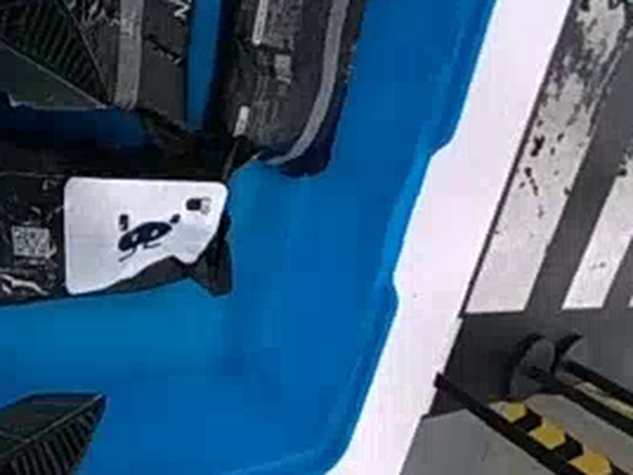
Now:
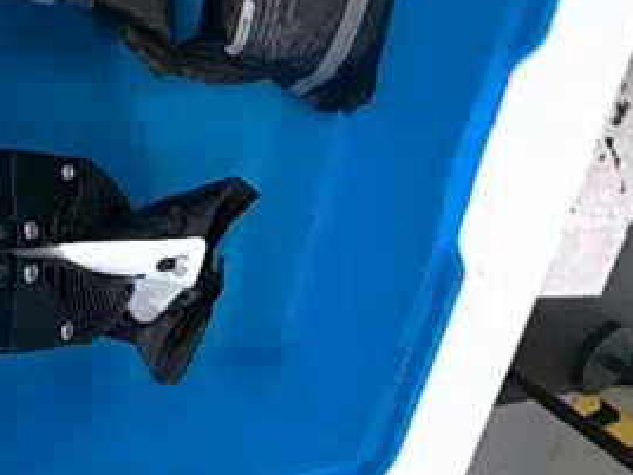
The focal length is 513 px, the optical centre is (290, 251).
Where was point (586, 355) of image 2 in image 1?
[513, 366]
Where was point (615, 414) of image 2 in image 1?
[538, 420]
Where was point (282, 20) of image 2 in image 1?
[268, 120]
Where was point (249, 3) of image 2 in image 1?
[244, 109]
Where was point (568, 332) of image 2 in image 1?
[495, 345]
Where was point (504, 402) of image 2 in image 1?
[438, 413]
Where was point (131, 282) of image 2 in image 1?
moved
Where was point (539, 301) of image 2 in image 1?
[470, 316]
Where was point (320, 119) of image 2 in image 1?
[288, 178]
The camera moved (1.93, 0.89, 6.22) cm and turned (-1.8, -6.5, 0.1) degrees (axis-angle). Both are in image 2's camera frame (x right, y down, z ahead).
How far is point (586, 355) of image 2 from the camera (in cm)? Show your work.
Same point in image 1: (513, 366)
Lens distortion: small
Without the rotation = (513, 366) rotated by (1.8, 6.5, -0.1) degrees = (584, 355)
Disparity in x = 584 − 586 = -2 px, too small to triangulate
Depth by eye ≈ 204.4 cm
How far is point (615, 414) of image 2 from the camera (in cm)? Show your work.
Same point in image 1: (538, 420)
Lens distortion: small
Without the rotation = (538, 420) rotated by (1.8, 6.5, -0.1) degrees = (612, 412)
Disparity in x = 612 − 615 = -3 px, too small to triangulate
Depth by eye ≈ 208.5 cm
